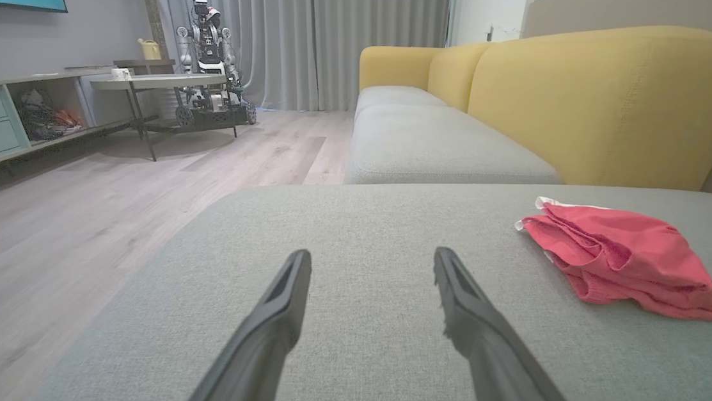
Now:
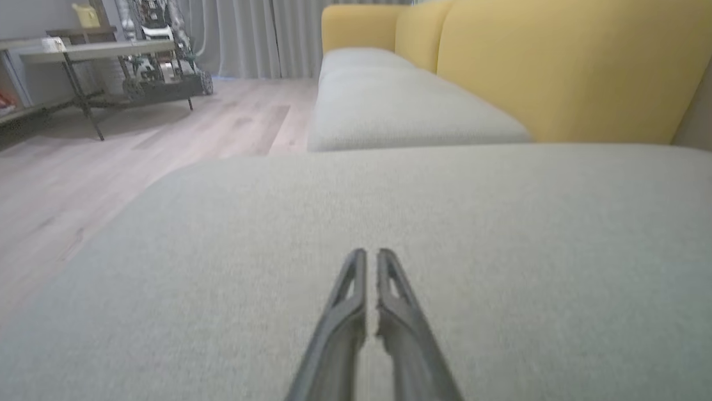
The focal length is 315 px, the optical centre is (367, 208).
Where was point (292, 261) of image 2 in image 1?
[339, 279]
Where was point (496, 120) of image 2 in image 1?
[525, 161]
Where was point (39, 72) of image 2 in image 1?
[105, 97]
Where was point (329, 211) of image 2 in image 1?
[370, 238]
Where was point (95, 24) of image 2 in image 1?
[157, 57]
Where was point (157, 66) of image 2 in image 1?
[207, 96]
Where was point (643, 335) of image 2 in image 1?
[657, 368]
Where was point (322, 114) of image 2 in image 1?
[360, 148]
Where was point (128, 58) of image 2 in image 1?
[183, 88]
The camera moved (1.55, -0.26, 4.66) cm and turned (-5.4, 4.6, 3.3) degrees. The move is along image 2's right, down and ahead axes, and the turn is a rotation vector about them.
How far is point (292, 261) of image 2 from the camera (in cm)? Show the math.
In image 1: (339, 279)
Lens distortion: small
Without the rotation = (339, 279) rotated by (5.4, -4.6, -3.3) degrees = (317, 251)
Parallax in x = 317 - 292 = 25 px
Pixels from centre = 317 - 367 = -50 px
Depth = (focal length · move right - pixels from centre · move ahead) / parallax = (315 · 1.55 - (-50) · 4.66) / 25 = (488.25 - (-233)) / 25 = 721.25 / 25 = 28.9 cm
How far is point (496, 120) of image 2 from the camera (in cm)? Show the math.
In image 1: (525, 161)
Lens distortion: small
Without the rotation = (525, 161) rotated by (5.4, -4.6, -3.3) degrees = (494, 124)
Parallax in y = 124 - 120 = 4 px, too small to triangulate
Depth ≈ 81.2 cm
